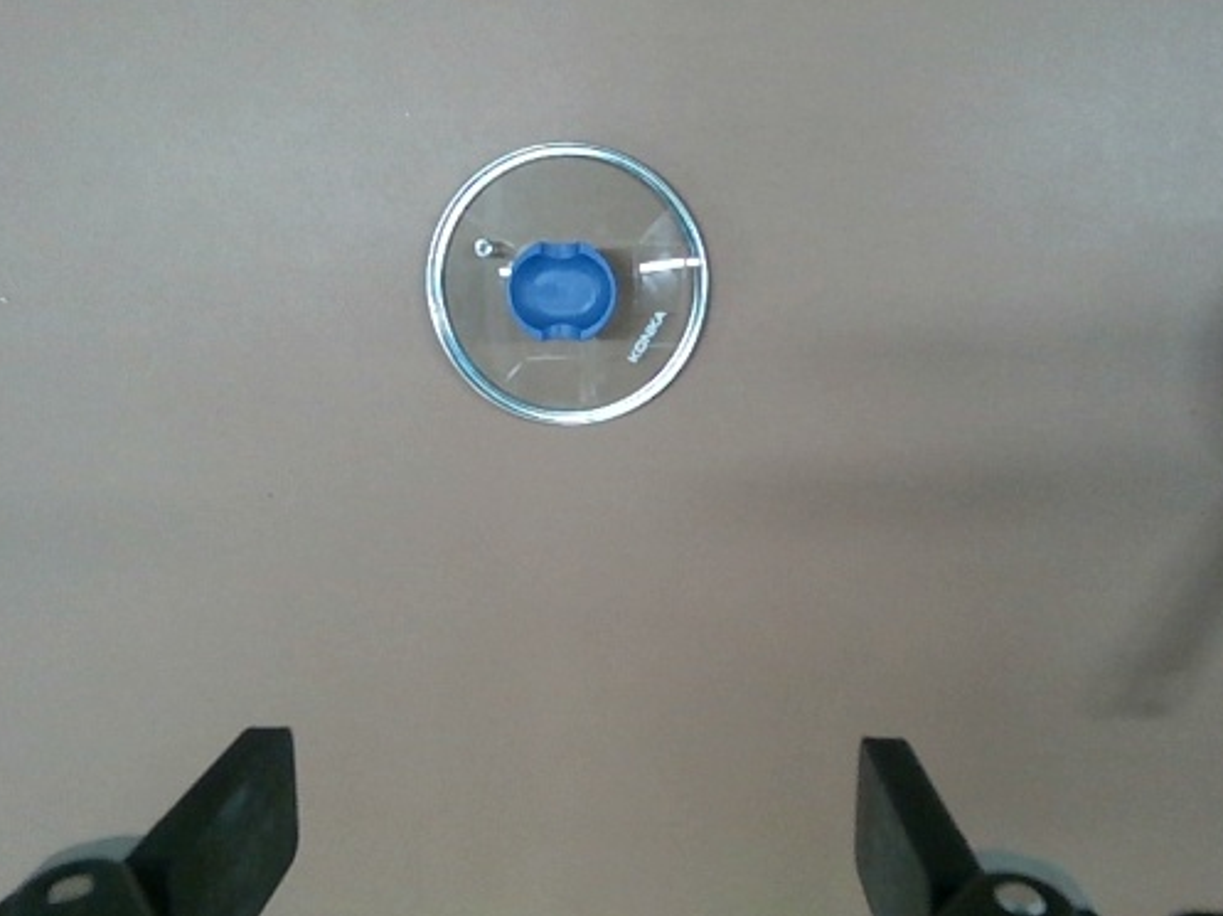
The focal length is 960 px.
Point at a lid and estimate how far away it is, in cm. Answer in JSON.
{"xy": [567, 259], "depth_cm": 54.3}
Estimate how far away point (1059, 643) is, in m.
0.63
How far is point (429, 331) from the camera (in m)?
0.60
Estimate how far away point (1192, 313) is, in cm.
58.8
